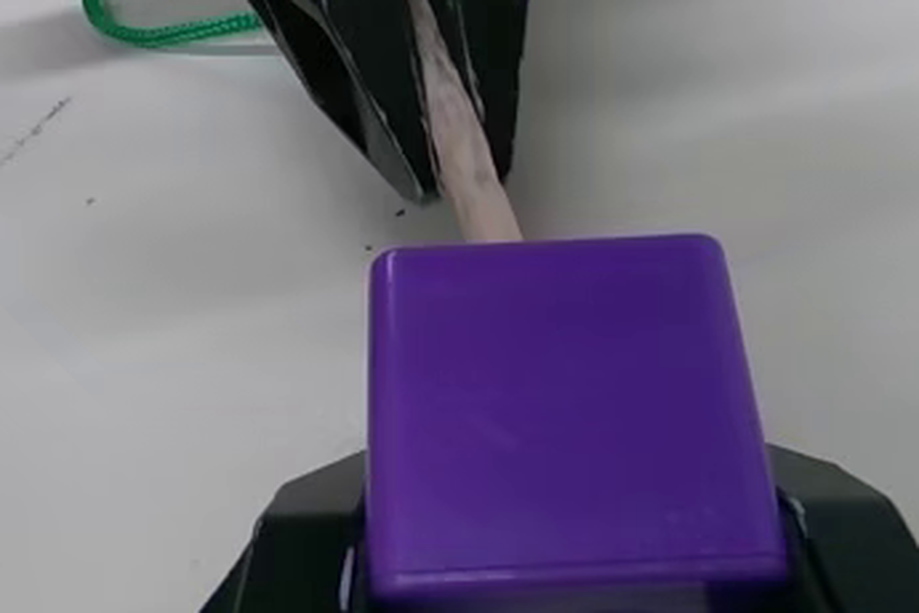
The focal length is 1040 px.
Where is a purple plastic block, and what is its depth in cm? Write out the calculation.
Pixel: (571, 497)
Edge pixels: (370, 473), (767, 455)
Apparent size = √((767 − 370)² + (473 − 455)²) = 397 px
Physical size ≈ 2.8 cm
Depth = focal length × physical size ÷ apparent size = 1040 × 2.8 ÷ 397 = 7.3 cm
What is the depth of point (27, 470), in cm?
11.0
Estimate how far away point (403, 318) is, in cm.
7.9
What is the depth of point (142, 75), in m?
0.151
